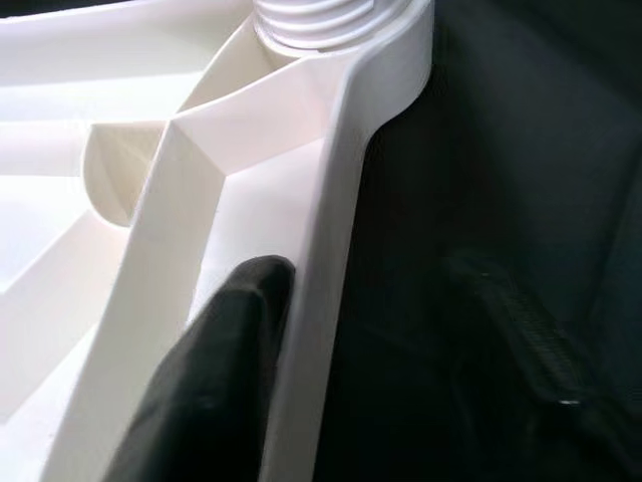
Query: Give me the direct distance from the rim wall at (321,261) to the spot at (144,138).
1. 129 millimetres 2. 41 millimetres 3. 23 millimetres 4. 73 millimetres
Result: 4
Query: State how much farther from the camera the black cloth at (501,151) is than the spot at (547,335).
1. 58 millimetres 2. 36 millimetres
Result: 1
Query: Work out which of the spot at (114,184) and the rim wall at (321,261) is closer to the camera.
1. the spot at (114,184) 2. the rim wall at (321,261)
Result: 2
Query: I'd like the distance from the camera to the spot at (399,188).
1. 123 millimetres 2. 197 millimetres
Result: 1
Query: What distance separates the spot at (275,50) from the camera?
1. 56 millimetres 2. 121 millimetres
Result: 2
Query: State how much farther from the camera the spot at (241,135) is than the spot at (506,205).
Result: 21 millimetres.
